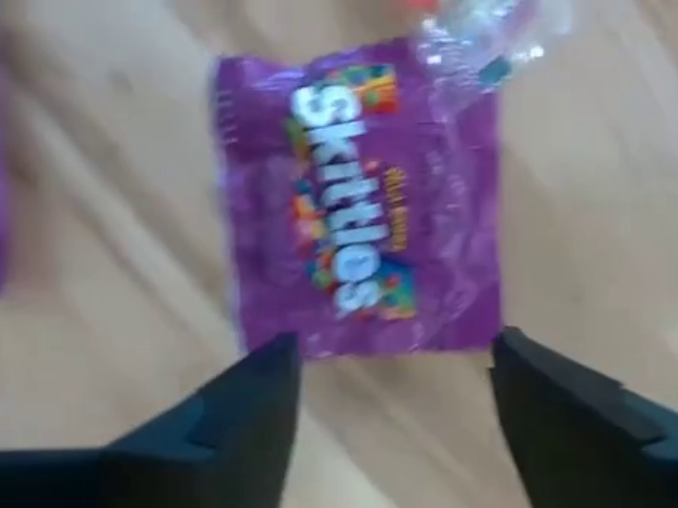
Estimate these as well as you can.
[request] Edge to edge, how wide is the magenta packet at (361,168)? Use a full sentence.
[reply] For the magenta packet at (361,168), the width is 72 mm.
